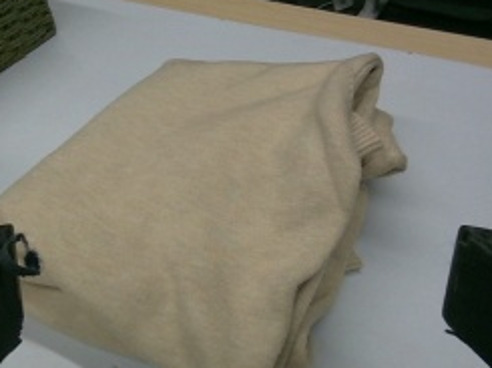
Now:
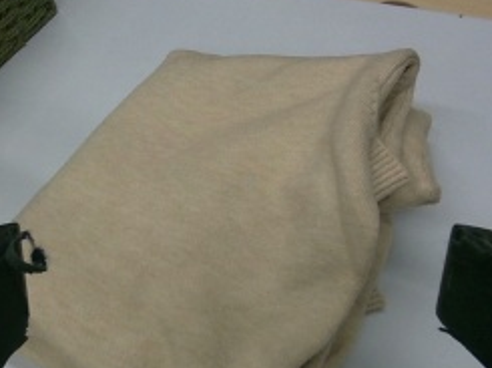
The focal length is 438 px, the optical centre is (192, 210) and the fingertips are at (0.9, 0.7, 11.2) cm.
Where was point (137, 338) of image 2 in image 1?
[142, 273]
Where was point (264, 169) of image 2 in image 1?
[257, 139]
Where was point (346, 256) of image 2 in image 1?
[334, 195]
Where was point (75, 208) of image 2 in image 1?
[81, 167]
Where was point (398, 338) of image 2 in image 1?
[376, 296]
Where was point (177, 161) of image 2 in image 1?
[178, 134]
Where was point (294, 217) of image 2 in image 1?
[285, 173]
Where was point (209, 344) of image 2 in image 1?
[211, 276]
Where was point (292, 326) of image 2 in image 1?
[286, 261]
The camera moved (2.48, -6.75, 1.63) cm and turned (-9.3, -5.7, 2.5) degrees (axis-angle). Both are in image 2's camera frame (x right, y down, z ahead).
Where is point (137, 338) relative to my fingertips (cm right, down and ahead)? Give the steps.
Match in image 1: (142, 273)
Lens distortion: small
With the camera's turn undone = (142, 273) rotated by (9.3, 5.7, -2.5) degrees = (187, 202)
Disparity in y = 202 - 338 = -136 px
Pixels from centre = 202 - 210 = -8 px
Depth = (focal length * move down - pixels from centre * move ahead) / disparity = (438 * (-6.75) - (-8) * 1.63) / (-136) = (-2956.5 - (-13.04)) / (-136) = -2943.46 / (-136) = 21.6 cm
Right of the camera = (x - centre x) * depth / focal length = (137 - 192) * 21.6 / 438 = -2.7 cm
Down from the camera = (y - centre y) * depth / focal length = (338 - 210) * 21.6 / 438 = 6.3 cm
Offset = (right, down, depth) - fingertips = (-2.7, 6.3, 21.6) - (0.9, 0.7, 11.2) = (-3.6, 5.6, 10.4) cm
Between the fingers? no
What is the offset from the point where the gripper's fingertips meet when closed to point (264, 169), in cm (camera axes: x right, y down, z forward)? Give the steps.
Match in image 1: (257, 139)
Lens distortion: small
With the camera's turn undone = (257, 139) rotated by (9.3, 5.7, -2.5) degrees = (301, 57)
Disparity in y = 57 - 169 = -112 px
Pixels from centre = 57 - 210 = -153 px
Depth = (focal length * move down - pixels from centre * move ahead) / disparity = (438 * (-6.75) - (-153) * 1.63) / (-112) = (-2956.5 - (-249.39)) / (-112) = -2707.11 / (-112) = 24.2 cm
Right of the camera = (x - centre x) * depth / focal length = (264 - 192) * 24.2 / 438 = 4.0 cm
Down from the camera = (y - centre y) * depth / focal length = (169 - 210) * 24.2 / 438 = -2.3 cm
Offset = (right, down, depth) - fingertips = (4.0, -2.3, 24.2) - (0.9, 0.7, 11.2) = (3.1, -3.0, 13.0) cm
Between the fingers? no
